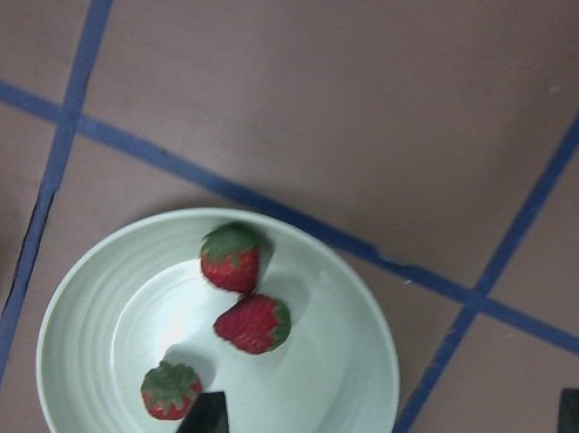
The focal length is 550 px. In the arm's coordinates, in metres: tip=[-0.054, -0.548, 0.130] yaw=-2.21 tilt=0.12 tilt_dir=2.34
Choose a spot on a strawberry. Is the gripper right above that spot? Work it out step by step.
Strawberry: at (257, 324)
Where the gripper would land: (384, 251)
Error right in the picture ≈ -0.066 m
Error up in the picture ≈ -0.030 m
Picture right, in the arm's axes = (cos(yaw), sin(yaw)) = (cos(-2.21), sin(-2.21)) = (-0.597, -0.803)
Picture up, in the arm's axes = (-sin(yaw), cos(yaw)) = (0.803, -0.597)
Move = error right · picture right + error up · picture up = -0.066 · (-0.597, -0.803) + (-0.030) · (0.803, -0.597) = (0.015, 0.071) m
Goal = tip + move = (-0.054, -0.548) + (0.015, 0.071) = (-0.039, -0.477) m
Length of the move = √(0.015² + 0.071²) = 0.073 m
Lined up (within 0.02 m)? 0.073 ≥ 0.02, so no
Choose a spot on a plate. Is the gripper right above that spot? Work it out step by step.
Plate: at (312, 403)
Where the gripper would land: (384, 251)
Error right in the picture ≈ -0.043 m
Error up in the picture ≈ -0.090 m
Picture right, in the arm's axes = (cos(yaw), sin(yaw)) = (cos(-2.21), sin(-2.21)) = (-0.597, -0.803)
Picture up, in the arm's axes = (-sin(yaw), cos(yaw)) = (0.803, -0.597)
Move = error right · picture right + error up · picture up = -0.043 · (-0.597, -0.803) + (-0.090) · (0.803, -0.597) = (-0.047, 0.088) m
Goal = tip + move = (-0.054, -0.548) + (-0.047, 0.088) = (-0.101, -0.460) m
Length of the move = √((-0.047)² + 0.088²) = 0.100 m
Lined up (within 0.02 m)? 0.100 ≥ 0.02, so no
